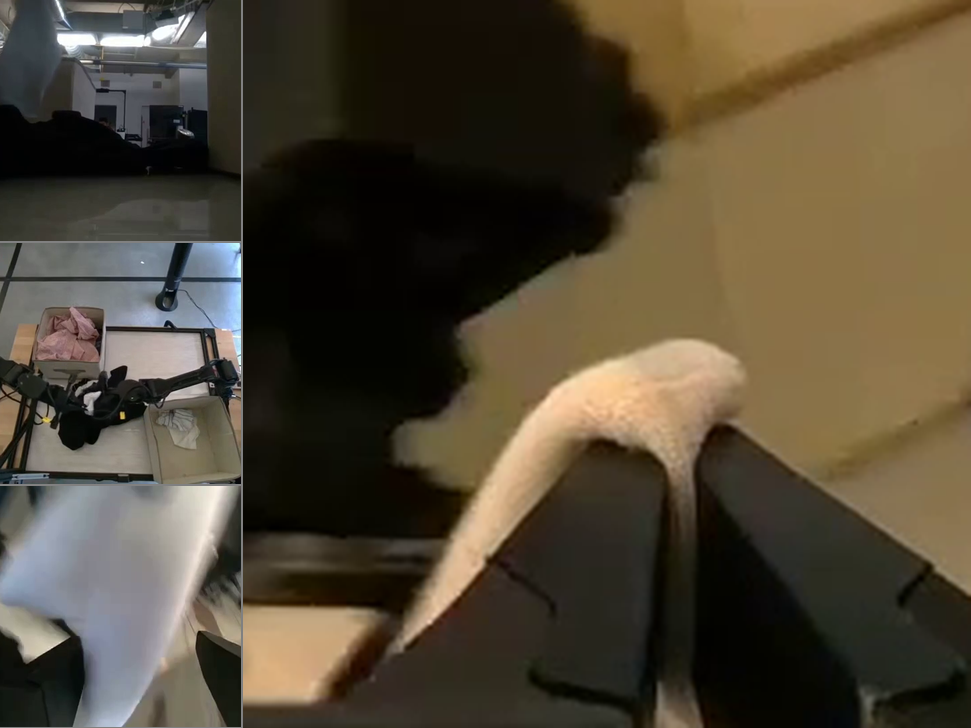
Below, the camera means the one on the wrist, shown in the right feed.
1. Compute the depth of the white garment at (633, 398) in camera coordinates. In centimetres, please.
About 10.1 cm
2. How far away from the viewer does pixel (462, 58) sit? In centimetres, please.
About 15.0 cm
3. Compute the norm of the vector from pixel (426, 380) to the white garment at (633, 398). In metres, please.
About 0.089 m
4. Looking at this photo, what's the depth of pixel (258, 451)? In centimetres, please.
About 16.7 cm
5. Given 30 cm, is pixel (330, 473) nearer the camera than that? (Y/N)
Y
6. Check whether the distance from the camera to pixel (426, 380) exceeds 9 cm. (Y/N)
Y
